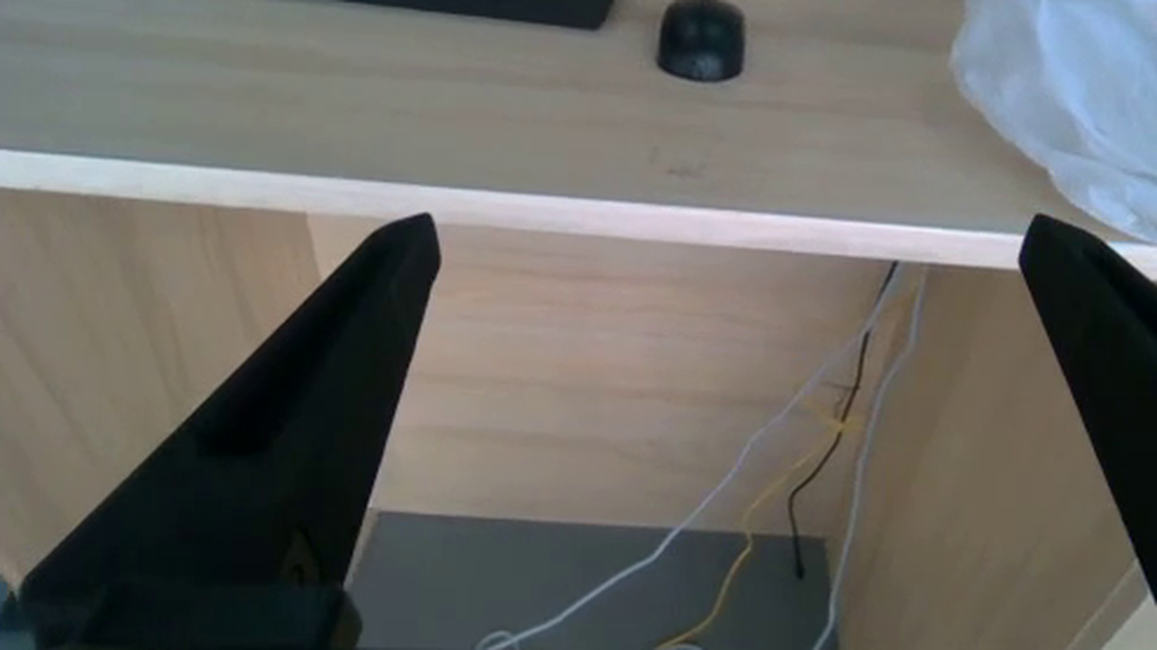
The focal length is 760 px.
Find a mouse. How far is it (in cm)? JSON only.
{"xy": [704, 36], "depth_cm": 45.3}
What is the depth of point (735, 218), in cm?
33.6
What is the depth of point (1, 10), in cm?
44.5
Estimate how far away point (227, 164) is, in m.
0.335
